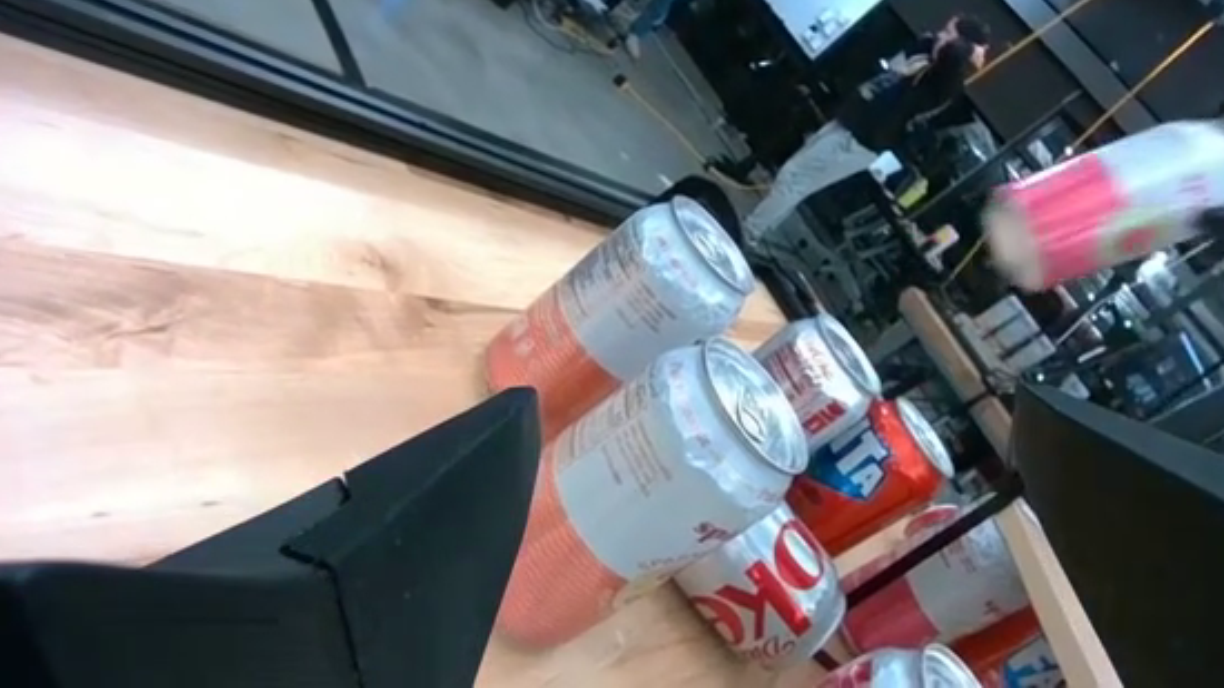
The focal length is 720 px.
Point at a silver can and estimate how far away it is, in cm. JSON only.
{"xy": [762, 586], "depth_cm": 32.9}
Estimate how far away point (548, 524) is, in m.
0.243
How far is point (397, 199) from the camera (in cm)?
36.4
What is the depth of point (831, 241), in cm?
354.1
